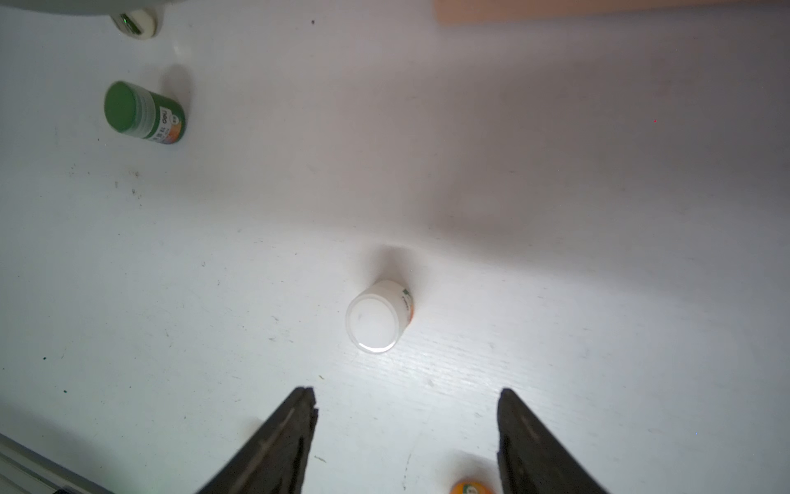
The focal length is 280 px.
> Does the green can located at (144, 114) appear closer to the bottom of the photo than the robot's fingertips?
No.
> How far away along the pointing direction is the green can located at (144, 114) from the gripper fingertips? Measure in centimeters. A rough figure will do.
15cm forward.
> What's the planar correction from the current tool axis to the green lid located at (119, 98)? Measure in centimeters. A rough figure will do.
The sideways and vertical offset from the gripper's axis to the green lid located at (119, 98) is 19cm to the left and 9cm up.
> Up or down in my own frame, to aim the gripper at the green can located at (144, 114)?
In the tool frame, the vertical direction toward the green can located at (144, 114) is up.
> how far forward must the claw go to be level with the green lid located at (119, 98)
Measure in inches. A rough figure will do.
Approx. 6in.
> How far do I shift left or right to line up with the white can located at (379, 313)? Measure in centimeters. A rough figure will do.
Roughly 1cm to the left for the white can located at (379, 313).
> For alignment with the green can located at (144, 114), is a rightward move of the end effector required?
No.
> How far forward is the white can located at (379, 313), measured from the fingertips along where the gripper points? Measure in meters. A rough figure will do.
0.06m in the pointing direction.
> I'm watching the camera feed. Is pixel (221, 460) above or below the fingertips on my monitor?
In the shot, pixel (221, 460) is below the fingertips.
